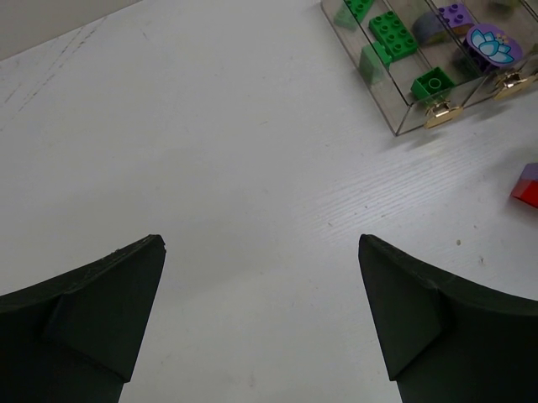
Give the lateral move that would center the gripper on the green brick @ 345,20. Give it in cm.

9.4 cm right

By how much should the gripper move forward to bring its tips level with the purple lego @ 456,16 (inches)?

12.9 in

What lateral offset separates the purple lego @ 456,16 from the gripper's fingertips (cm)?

22.2 cm right

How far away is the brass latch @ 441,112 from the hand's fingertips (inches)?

10.8 in

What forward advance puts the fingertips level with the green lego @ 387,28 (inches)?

13.3 in

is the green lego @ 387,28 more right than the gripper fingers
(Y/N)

Y

